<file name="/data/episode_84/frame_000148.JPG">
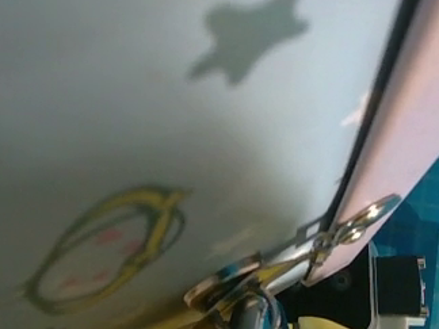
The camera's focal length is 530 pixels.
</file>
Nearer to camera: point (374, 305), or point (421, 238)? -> Point (374, 305).
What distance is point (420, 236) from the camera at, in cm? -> Approx. 66.0 centimetres.
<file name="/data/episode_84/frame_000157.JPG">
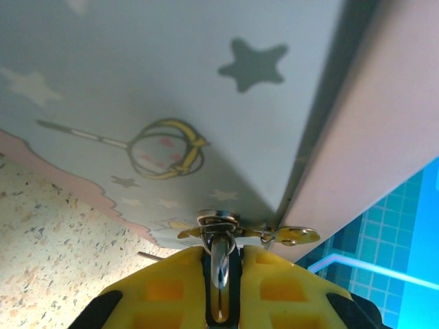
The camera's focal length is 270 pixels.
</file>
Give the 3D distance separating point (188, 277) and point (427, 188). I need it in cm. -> Approx. 73.4 centimetres.
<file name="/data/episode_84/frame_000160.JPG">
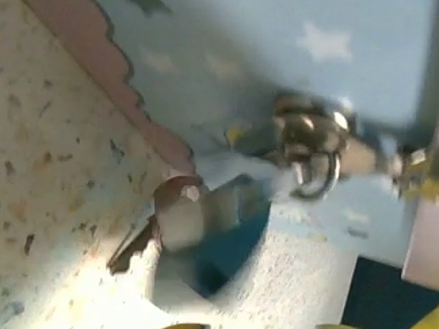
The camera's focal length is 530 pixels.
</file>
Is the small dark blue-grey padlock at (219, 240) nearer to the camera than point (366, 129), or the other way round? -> Point (366, 129).
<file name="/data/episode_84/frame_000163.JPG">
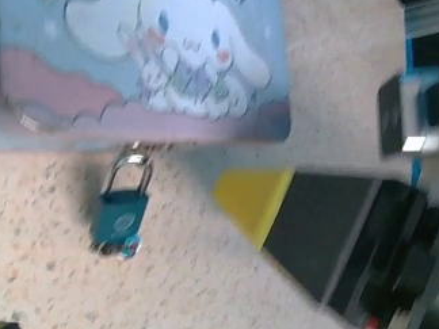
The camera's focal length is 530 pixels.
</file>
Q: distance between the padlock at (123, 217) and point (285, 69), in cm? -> Approx. 11.9 centimetres.
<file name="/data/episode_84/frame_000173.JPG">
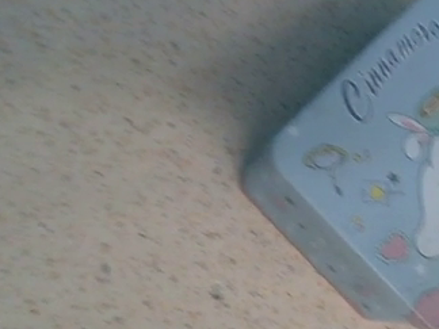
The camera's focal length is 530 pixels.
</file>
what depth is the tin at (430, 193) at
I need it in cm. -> Approx. 26.2 centimetres.
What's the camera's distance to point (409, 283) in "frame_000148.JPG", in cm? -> Approx. 19.8 centimetres.
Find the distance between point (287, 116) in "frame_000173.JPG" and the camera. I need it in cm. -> Approx. 33.9 centimetres.
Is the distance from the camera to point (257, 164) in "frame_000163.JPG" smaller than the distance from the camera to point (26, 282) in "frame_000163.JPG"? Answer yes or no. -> No.
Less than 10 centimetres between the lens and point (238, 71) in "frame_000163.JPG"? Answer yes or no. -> No.
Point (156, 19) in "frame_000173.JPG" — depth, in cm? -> Approx. 33.7 centimetres.
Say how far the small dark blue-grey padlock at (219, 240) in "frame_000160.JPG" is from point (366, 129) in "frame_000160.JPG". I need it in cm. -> Approx. 4.3 centimetres.
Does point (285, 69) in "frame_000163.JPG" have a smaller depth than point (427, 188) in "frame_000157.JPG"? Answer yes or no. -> Yes.
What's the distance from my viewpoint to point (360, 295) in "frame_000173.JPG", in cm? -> Approx. 28.9 centimetres.
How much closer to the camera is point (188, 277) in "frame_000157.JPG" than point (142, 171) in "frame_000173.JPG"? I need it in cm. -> 24.3 centimetres.
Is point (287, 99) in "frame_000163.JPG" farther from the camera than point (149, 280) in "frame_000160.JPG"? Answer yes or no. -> Yes.
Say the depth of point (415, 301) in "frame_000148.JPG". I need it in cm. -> Approx. 19.6 centimetres.
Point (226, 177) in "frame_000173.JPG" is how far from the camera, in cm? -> Approx. 32.2 centimetres.
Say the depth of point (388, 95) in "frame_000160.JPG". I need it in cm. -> Approx. 6.7 centimetres.
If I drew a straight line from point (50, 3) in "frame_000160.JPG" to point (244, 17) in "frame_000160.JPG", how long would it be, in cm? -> Approx. 3.0 centimetres.
